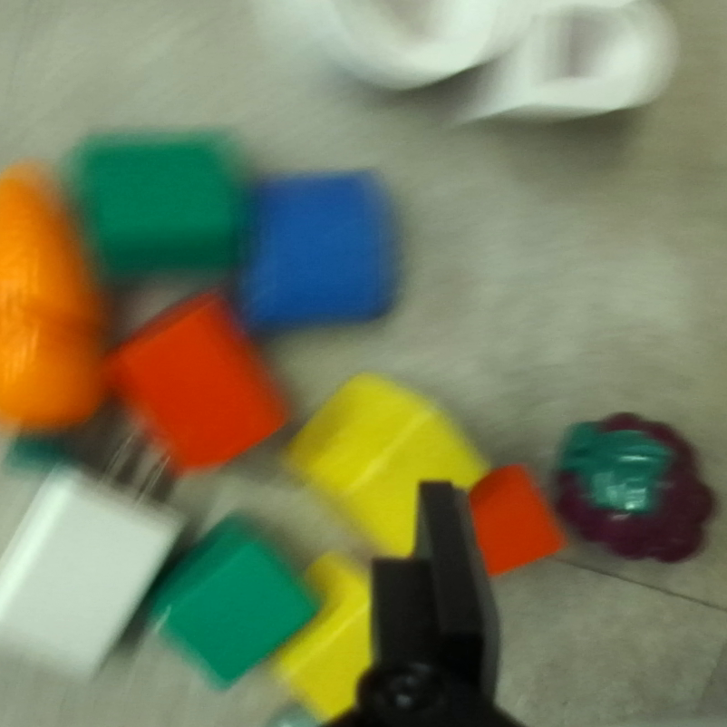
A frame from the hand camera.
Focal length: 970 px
Find the true width of the green block at (x=159, y=189). (Unit: millimeters) Roughly is fine.
Approx. 44 millimeters
Work out how far the white block at (x=93, y=538) is from the camera's viewpoint. (Unit: millimeters) Roughly is fine.
Approx. 275 millimeters
camera to the green block at (x=159, y=189) distance pls
(Unit: millimeters) Roughly is fine.
Approx. 249 millimeters
